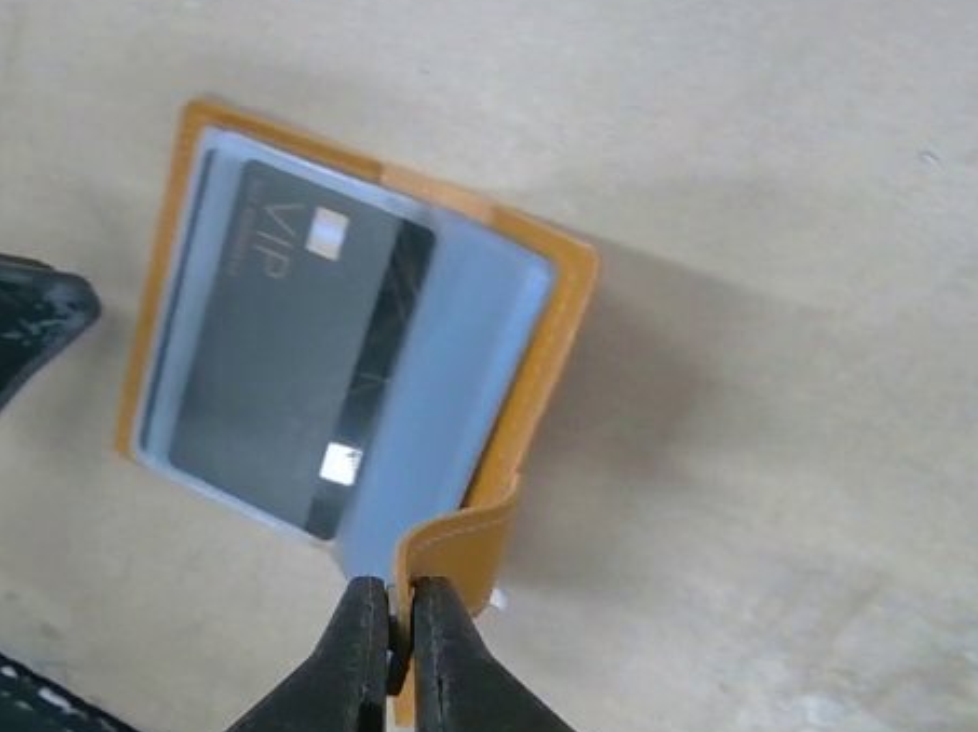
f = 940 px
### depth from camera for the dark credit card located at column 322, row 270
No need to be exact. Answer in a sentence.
The camera sees the dark credit card located at column 322, row 270 at a depth of 9 in.

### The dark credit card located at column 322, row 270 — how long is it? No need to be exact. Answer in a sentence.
Measured along its longest side, the dark credit card located at column 322, row 270 is about 3 in.

